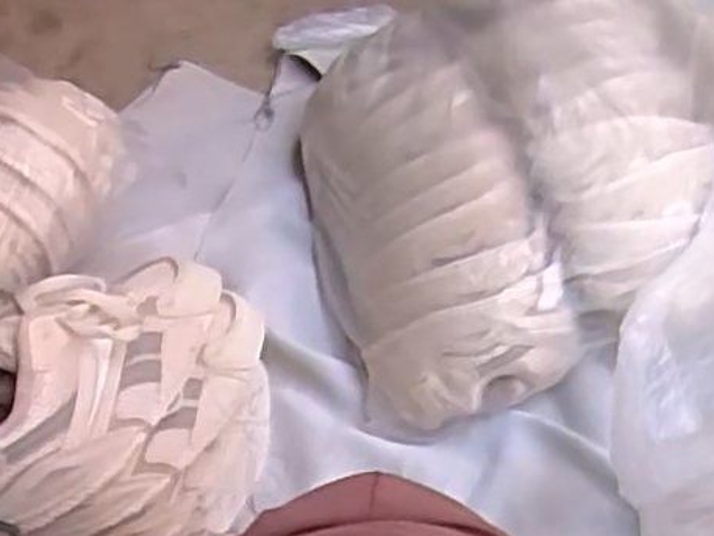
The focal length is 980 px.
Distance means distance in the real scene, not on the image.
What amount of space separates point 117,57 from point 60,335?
678mm

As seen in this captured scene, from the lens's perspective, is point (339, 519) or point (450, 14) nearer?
point (339, 519)

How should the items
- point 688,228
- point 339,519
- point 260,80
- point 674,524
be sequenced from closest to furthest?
point 339,519 → point 674,524 → point 688,228 → point 260,80

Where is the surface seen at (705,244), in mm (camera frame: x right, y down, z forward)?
(268, -18, 735)

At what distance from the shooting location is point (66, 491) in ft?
1.761

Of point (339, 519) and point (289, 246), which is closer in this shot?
point (339, 519)

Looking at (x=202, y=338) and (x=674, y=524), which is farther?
(x=202, y=338)

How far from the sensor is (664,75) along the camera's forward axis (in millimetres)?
785

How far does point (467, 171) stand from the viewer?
76.3cm

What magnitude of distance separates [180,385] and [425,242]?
0.238 meters

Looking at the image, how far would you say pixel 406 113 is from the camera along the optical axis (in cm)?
82.9

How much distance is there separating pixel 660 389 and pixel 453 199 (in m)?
0.219

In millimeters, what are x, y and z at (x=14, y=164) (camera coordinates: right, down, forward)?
(-255, -77, 761)

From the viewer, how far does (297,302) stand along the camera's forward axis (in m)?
0.868

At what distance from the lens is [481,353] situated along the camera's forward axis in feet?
2.395

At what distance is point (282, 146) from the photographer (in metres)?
1.006

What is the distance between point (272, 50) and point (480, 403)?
51.1 cm

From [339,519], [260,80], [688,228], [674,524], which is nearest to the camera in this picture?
[339,519]

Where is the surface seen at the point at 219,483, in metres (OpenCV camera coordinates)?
(-0.093, 0.147, 0.680)

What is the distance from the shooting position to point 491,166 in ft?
2.482

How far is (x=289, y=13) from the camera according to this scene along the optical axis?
1.081 metres

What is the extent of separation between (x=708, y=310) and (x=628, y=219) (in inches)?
3.61

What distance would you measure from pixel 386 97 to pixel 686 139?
0.260 meters
